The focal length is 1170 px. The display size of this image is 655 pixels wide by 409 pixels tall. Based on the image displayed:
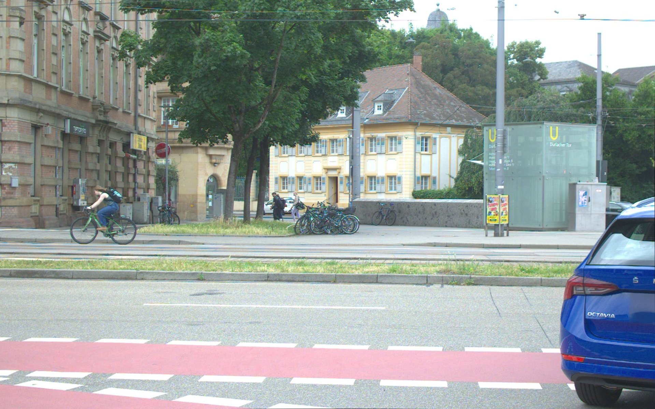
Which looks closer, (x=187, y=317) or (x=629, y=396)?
(x=629, y=396)

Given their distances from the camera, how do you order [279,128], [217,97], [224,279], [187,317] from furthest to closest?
[279,128] → [217,97] → [224,279] → [187,317]

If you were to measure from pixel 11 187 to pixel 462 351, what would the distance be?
28.3 meters

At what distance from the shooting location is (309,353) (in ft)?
34.5

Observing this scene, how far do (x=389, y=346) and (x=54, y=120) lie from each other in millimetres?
30868

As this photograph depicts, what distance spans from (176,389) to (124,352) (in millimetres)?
1929

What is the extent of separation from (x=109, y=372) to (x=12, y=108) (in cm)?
2869

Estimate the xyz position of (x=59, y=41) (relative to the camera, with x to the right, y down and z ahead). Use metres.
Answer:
(-9.20, -5.46, 40.43)

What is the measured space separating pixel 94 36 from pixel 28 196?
1083cm

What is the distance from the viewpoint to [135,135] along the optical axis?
53447mm

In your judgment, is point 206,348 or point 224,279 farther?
point 224,279

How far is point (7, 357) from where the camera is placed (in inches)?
401

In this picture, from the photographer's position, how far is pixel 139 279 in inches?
684

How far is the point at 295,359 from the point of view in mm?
10173

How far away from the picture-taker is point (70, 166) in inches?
1678

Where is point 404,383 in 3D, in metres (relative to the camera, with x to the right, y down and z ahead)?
(0.61, 1.41, 9.02)

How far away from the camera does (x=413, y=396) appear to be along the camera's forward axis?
28.0 ft

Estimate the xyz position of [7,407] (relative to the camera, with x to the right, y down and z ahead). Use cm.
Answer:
(-215, 140, 792)

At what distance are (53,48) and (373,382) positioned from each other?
32.9 meters

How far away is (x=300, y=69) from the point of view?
127 ft

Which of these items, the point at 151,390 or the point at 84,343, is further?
the point at 84,343

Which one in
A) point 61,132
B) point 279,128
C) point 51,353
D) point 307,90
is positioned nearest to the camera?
point 51,353

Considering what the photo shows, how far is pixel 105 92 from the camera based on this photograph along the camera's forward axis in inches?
1874
